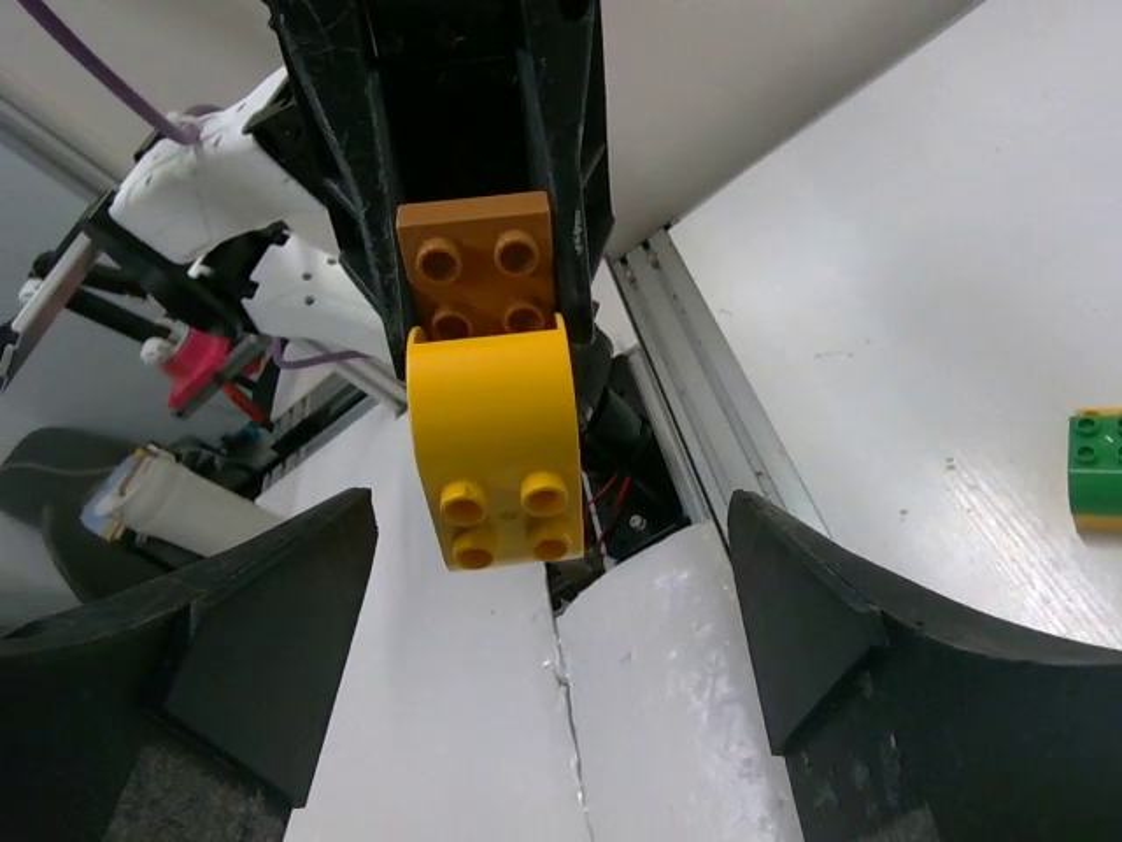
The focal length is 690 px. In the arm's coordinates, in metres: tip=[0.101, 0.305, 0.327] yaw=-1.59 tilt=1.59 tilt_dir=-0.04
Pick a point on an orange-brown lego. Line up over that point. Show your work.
Orange-brown lego: pixel (477, 255)
Going straight down, the gripper lands at: (549, 504)
Offset right in the image ≈ 0.010 m, after correcting for the viewing angle (in raw pixels, the point is left of the landing spot)
Offset up in the image ≈ 0.036 m
Image right, in the arm's axes = (cos(yaw), sin(yaw)) = (cos(-1.59), sin(-1.59)) = (-0.019, -1.000)
Image up, in the arm's axes = (-sin(yaw), cos(yaw)) = (1.000, -0.019)
Move = offset right × image right + offset up × image up = 0.010 × (-0.019, -1.000) + 0.036 × (1.000, -0.019) = (0.036, -0.011) m
Goal = tip + move = (0.101, 0.305) + (0.036, -0.011) = (0.137, 0.294) m
Distance to move = √(0.036² + (-0.011)²) = 0.038 m
Already lined up (within 0.02 m)? 0.038 ≥ 0.02, so no
